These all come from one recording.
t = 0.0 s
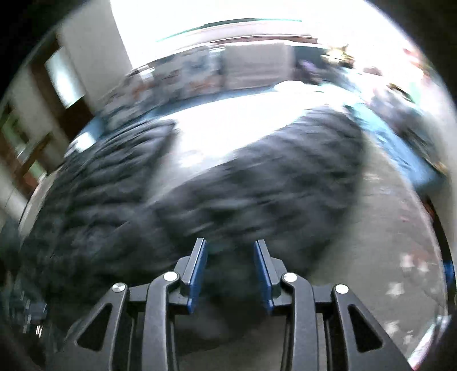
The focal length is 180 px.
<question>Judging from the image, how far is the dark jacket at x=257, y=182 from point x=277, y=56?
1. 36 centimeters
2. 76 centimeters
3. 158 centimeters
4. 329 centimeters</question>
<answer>3. 158 centimeters</answer>
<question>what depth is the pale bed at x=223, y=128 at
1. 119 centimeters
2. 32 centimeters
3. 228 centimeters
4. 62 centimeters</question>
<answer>2. 32 centimeters</answer>
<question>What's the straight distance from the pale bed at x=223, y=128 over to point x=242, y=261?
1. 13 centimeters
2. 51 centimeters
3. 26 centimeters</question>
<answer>3. 26 centimeters</answer>
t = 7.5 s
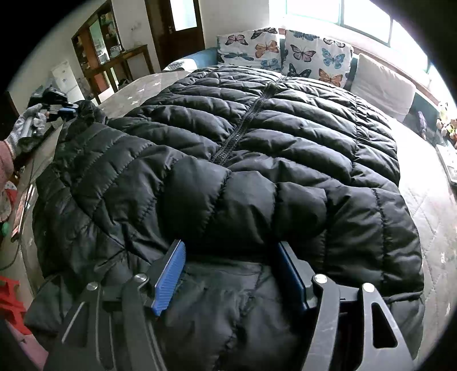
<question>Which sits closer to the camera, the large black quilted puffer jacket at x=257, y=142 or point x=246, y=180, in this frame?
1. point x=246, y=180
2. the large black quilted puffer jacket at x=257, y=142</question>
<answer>1. point x=246, y=180</answer>
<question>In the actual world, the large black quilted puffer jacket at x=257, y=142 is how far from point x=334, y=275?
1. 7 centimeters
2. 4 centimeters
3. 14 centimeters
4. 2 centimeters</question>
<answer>3. 14 centimeters</answer>
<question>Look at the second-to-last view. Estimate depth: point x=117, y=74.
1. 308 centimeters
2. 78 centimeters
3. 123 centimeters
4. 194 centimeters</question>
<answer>3. 123 centimeters</answer>
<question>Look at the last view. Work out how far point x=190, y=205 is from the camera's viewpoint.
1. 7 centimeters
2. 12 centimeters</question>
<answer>2. 12 centimeters</answer>
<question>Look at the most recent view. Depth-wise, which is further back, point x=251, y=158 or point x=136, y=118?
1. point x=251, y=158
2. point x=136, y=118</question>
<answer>2. point x=136, y=118</answer>
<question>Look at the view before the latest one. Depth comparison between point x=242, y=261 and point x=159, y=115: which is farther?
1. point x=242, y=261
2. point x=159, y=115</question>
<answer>2. point x=159, y=115</answer>
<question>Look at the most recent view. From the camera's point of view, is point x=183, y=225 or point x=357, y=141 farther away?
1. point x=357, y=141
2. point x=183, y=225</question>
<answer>1. point x=357, y=141</answer>
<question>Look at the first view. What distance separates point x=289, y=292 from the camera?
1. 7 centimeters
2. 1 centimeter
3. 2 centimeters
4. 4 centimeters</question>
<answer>1. 7 centimeters</answer>
